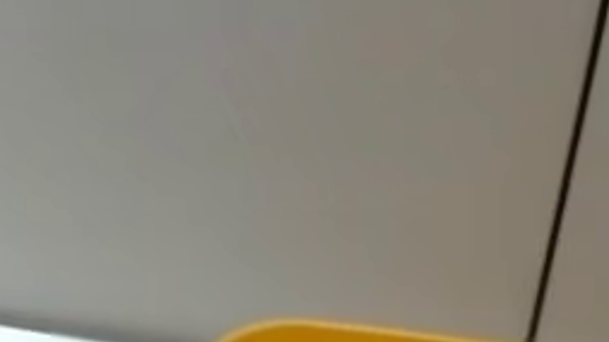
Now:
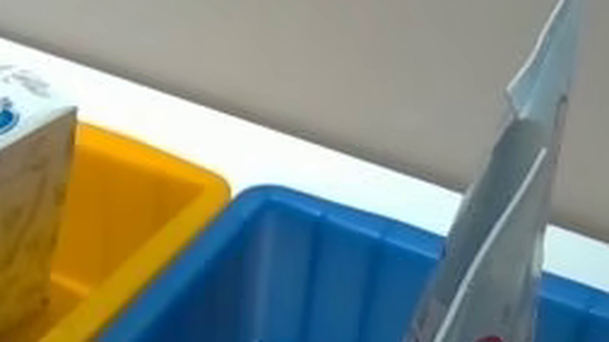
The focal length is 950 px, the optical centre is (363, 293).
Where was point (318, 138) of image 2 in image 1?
out of view
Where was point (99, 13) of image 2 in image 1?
out of view
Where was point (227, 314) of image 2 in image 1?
out of view
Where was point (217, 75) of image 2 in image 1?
out of view
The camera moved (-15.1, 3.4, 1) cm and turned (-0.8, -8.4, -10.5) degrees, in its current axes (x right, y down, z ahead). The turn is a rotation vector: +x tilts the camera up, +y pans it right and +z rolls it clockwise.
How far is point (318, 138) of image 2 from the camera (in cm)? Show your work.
In image 1: out of view, so can't triangulate
Depth ≈ 49.8 cm
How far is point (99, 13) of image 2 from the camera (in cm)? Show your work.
In image 1: out of view, so can't triangulate
Depth ≈ 48.9 cm
